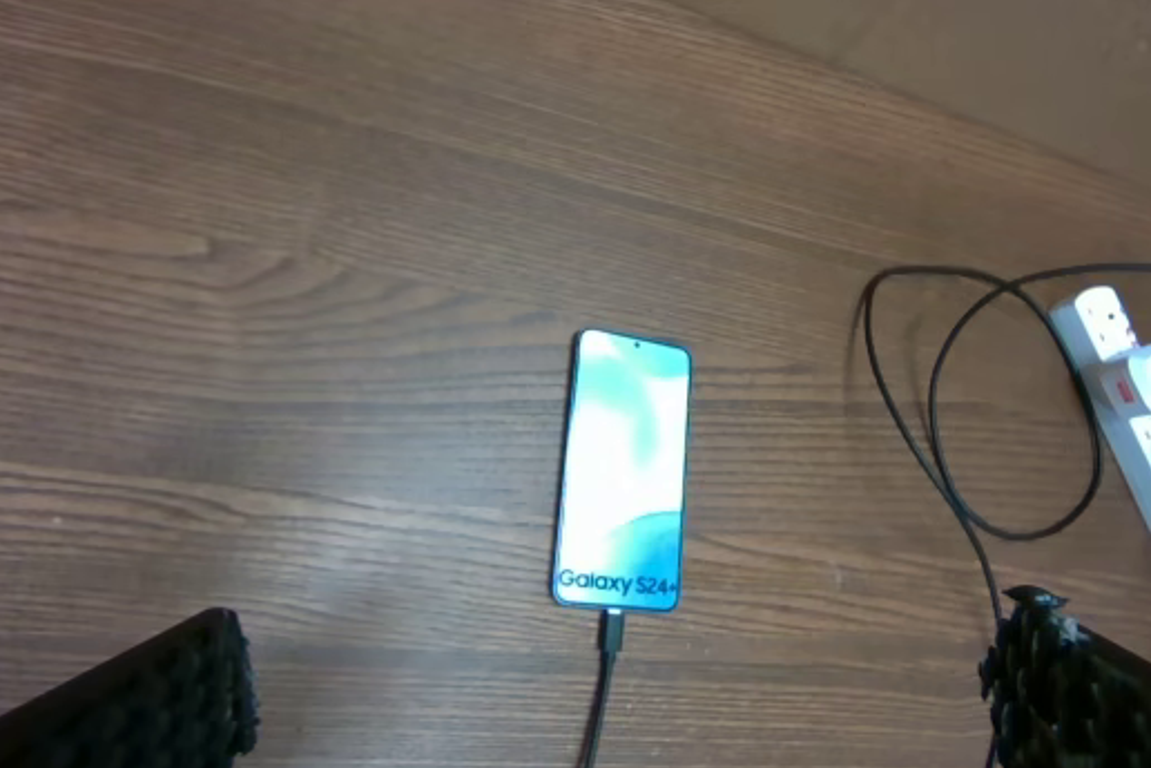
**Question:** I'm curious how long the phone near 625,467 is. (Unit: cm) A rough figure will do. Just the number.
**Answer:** 16

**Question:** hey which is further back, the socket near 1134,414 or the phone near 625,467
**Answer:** socket

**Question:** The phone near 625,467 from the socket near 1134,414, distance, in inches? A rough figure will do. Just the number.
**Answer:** 17

